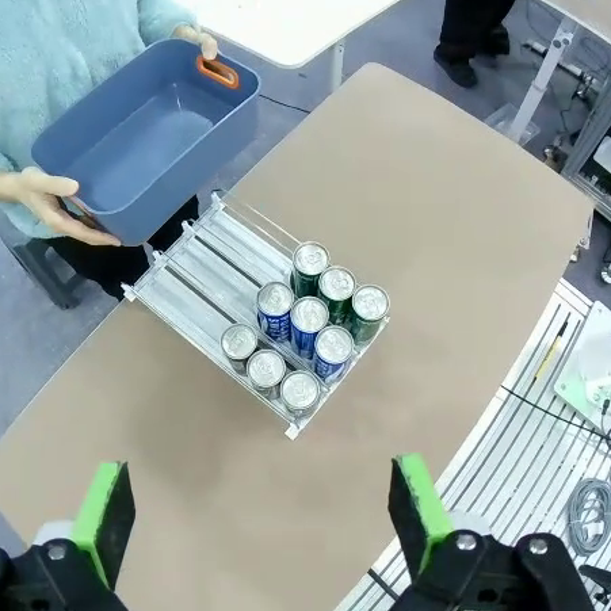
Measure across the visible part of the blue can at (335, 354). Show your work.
Real size ≈ 4.6 cm
Edge pixels: (316, 353), (351, 356)
Size in pixels = √((351 − 316)² + (356 − 353)²) = 35 px
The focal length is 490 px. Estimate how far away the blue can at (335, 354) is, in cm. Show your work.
Depth = focal length × real size / size in pixels = 490 × 4.6 / 35 = 64.4 cm
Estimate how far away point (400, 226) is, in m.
0.842
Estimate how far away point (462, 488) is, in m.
0.810
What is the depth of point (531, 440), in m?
0.828
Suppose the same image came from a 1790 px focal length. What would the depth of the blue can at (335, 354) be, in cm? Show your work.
Depth = focal length × real size / size in pixels = 1790 × 4.6 / 35 = 235.3 cm
